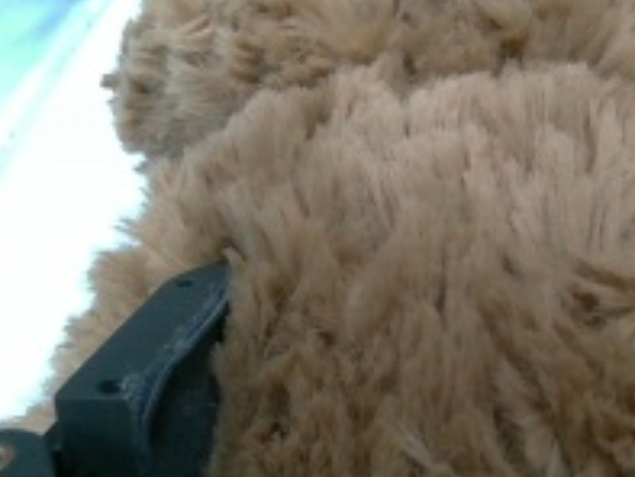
Operator: If I'm looking through this camera, how far away is the point at [182, 446] (mm)? No need to be exact. Leave out the unit.
Robot: 72
Operator: Figure out whether the point at [14, 407] or the point at [488, 24] is nearer the camera.
Robot: point at [488, 24]
Operator: Compute the depth of the point at [404, 66] in camera coordinates. Report lengths in mm. No need to be exact. Leave out the unit.
Robot: 101
Operator: Give me the depth of the point at [614, 188]. Report lengths in mm. No need to be exact. Leave out the unit.
Robot: 77
Operator: State how much farther from the camera the point at [220, 233] is than the point at [510, 420]. Report lengths in mm. No need to be exact. Leave out the unit.
Robot: 22
Operator: I'm wondering how far the point at [182, 446] is from the point at [488, 24]. Report lengths in mm. No need to be exact. Leave out the unit.
Robot: 70
